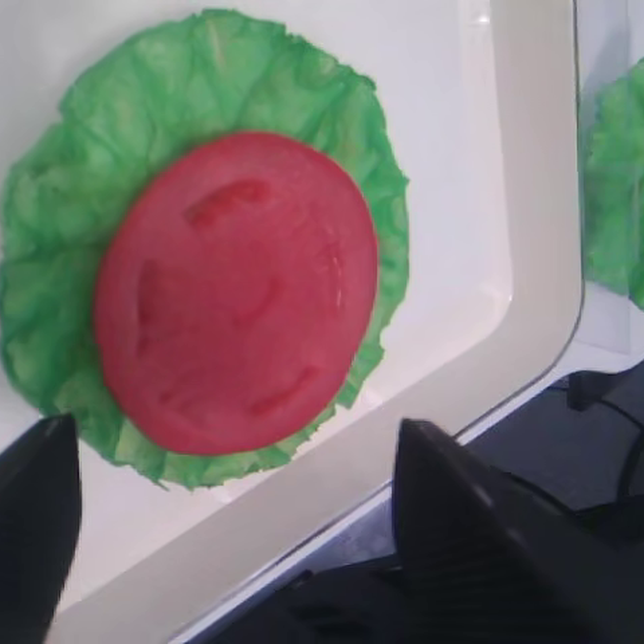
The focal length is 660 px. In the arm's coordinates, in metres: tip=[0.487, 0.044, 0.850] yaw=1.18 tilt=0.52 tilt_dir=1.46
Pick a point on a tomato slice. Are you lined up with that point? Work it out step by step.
Tomato slice: at (236, 285)
Going straight down, the gripper lands at: (156, 377)
Offset right in the picture: about 0.021 m
Offset up in the picture: about 0.020 m
Picture right, in the arm's axes = (cos(yaw), sin(yaw)) = (cos(1.18), sin(1.18)) = (0.381, 0.925)
Picture up, in the arm's axes = (-sin(yaw), cos(yaw)) = (-0.925, 0.381)
Move = offset right * picture right + offset up * picture up = 0.021 * (0.381, 0.925) + 0.020 * (-0.925, 0.381) = (-0.010, 0.027) m
Goal = tip + move = (0.487, 0.044) + (-0.010, 0.027) = (0.477, 0.071) m
Length of the move = sqrt((-0.010)^2 + 0.027^2) = 0.029 m
Lined up (within 0.02 m)? 0.029 >= 0.02, so no
